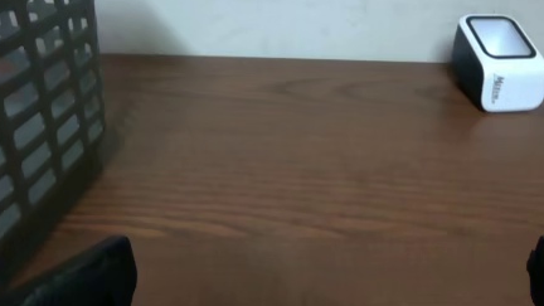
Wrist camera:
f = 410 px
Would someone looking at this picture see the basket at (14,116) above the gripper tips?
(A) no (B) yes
B
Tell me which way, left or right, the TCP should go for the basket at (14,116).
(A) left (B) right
A
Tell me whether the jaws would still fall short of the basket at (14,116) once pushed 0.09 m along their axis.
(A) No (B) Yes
B
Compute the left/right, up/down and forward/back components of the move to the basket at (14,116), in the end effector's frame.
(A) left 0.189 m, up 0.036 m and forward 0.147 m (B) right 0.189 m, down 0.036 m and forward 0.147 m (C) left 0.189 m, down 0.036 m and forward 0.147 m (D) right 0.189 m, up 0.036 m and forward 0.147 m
C
